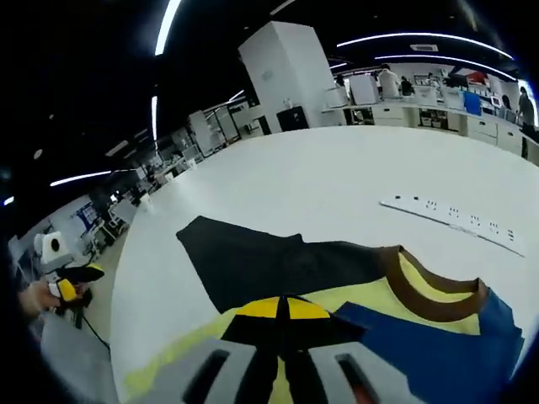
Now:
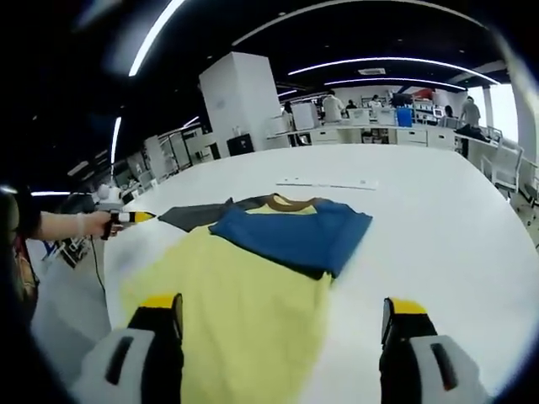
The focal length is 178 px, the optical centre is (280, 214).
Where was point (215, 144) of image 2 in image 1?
[263, 117]
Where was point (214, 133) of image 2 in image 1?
[262, 105]
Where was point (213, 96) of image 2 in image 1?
[258, 68]
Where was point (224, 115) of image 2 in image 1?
[272, 88]
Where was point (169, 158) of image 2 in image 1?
[216, 132]
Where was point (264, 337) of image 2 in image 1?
out of view
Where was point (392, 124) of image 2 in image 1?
[461, 108]
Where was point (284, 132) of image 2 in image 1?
[341, 106]
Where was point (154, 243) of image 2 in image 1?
[163, 304]
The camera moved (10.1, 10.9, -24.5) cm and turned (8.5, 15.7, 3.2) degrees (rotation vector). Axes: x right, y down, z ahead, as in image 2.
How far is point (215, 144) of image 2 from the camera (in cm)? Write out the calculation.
Match in image 1: (263, 117)
Lens distortion: too large to triangulate
Estimated depth ≈ 323.1 cm
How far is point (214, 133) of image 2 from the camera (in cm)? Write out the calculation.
Match in image 1: (262, 105)
Lens distortion: too large to triangulate
Estimated depth ≈ 295.7 cm
